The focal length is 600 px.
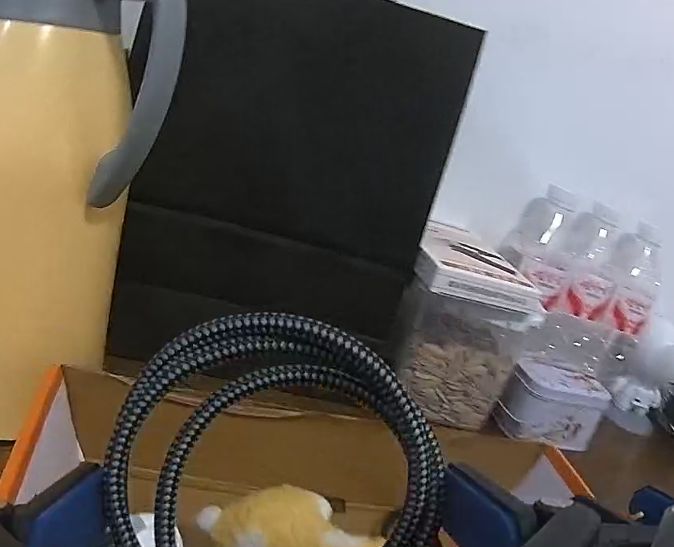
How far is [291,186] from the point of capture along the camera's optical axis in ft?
1.497

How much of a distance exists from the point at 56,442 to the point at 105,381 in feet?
0.152

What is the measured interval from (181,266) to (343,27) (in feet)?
0.730

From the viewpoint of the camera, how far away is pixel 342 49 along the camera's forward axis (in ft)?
1.407

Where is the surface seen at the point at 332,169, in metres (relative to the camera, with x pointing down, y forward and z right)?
(-0.080, 0.454, -0.003)

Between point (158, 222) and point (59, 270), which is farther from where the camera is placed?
point (158, 222)

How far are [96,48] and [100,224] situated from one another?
0.329 ft

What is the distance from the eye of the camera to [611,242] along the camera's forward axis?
0.608 m

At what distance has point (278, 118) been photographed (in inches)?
17.32

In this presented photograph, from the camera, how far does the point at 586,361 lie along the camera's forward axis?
61.5cm

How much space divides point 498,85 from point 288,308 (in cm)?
30.5

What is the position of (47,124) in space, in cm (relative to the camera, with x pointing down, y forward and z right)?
(-8.0, 27.9, -14.7)

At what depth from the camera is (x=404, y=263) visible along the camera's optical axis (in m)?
0.478

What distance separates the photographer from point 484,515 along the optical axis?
120 mm

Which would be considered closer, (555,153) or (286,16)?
(286,16)

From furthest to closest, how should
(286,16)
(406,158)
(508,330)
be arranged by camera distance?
(508,330) > (406,158) > (286,16)

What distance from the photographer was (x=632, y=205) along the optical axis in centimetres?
62.6

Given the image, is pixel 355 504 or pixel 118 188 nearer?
pixel 118 188

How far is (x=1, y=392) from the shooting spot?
312 millimetres

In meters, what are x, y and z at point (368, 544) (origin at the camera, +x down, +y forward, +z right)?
(0.120, 0.249, 0.016)

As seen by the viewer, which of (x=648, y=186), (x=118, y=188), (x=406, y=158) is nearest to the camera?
(x=118, y=188)

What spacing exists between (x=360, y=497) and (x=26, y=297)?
0.805 ft

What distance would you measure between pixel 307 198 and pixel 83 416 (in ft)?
0.767
